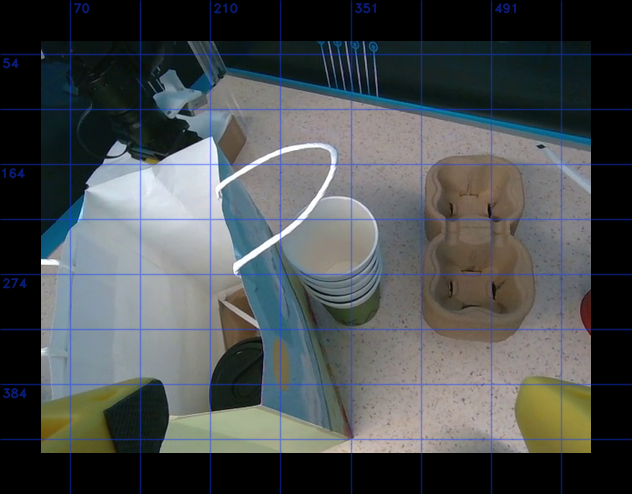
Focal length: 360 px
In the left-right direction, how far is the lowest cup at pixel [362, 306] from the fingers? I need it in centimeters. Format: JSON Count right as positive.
{"right_cm": 2.7}
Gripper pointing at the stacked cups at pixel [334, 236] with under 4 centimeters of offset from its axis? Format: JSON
{"estimate": false}
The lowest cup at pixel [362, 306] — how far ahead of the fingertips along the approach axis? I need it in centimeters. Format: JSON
{"estimate_cm": 25.2}
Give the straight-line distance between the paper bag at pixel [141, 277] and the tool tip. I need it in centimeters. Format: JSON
{"estimate_cm": 28.6}
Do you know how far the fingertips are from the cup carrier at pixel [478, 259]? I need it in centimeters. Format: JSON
{"estimate_cm": 33.9}
